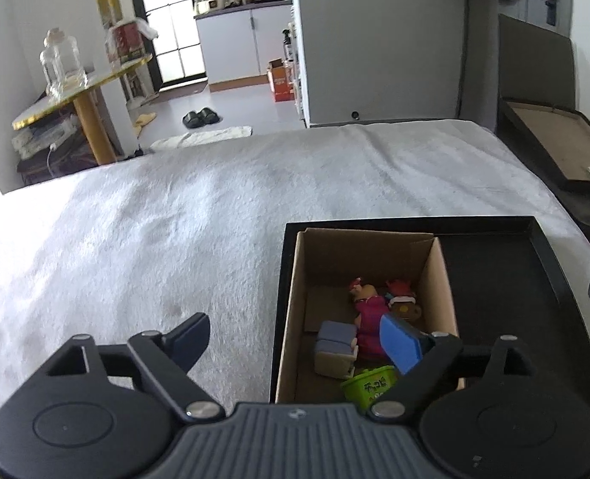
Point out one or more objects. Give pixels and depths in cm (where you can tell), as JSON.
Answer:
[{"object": "green tub", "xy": [370, 385], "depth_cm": 23.7}, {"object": "white bedcover", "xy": [151, 235], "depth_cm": 49.7}, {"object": "grey block toy", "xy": [335, 347], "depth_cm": 27.2}, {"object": "black tray", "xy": [512, 282], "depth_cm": 34.8}, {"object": "brown board", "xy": [570, 144]}, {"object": "brown cardboard box", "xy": [291, 299], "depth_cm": 26.3}]

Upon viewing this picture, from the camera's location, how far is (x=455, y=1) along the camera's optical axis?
1.071m

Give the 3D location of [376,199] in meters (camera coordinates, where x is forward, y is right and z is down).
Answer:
(0.511, 0.136, -0.067)

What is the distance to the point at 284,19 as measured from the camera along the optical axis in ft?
6.662

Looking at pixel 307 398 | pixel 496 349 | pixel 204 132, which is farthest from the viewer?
pixel 204 132

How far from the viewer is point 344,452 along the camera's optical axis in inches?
1.87

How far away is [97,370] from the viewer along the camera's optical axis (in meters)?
0.067

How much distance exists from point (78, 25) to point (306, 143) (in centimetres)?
158.0

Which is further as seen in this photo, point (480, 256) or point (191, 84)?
point (191, 84)

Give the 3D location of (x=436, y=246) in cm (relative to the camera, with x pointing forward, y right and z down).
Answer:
(29.1, 14.1, 0.7)

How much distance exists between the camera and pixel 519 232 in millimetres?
402

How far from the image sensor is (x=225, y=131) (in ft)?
5.739

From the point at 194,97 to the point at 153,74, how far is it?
0.717 meters

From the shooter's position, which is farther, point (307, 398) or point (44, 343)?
point (44, 343)

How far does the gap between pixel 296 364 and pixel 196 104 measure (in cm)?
244.3

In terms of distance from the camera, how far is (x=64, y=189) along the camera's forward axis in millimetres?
675

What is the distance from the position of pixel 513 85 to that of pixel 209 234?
87.5 centimetres

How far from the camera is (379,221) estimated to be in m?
0.411
